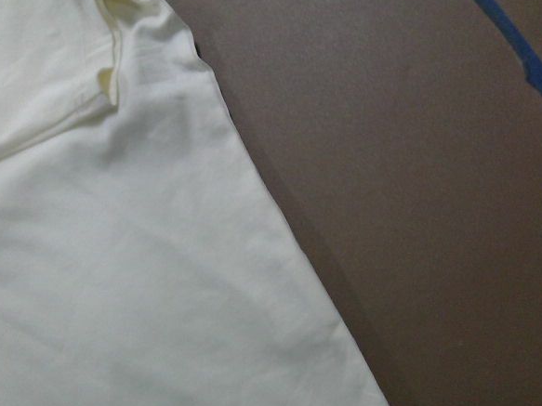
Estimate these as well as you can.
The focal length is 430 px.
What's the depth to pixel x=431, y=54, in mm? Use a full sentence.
The camera is separated from pixel x=431, y=54 by 200 mm.
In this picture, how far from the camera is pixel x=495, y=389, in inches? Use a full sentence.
In this image, the depth of pixel x=495, y=389 is roughly 6.9 in.
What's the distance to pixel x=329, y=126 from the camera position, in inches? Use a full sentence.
Looking through the camera, pixel x=329, y=126 is about 8.2 in away.
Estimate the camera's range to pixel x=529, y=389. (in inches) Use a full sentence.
From where the picture was taken, pixel x=529, y=389 is about 6.8 in away.
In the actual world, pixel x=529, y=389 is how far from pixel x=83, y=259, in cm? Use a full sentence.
As the crow flies, pixel x=529, y=389 to pixel x=83, y=259 is 21.9 cm.
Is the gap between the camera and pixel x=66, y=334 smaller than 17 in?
yes
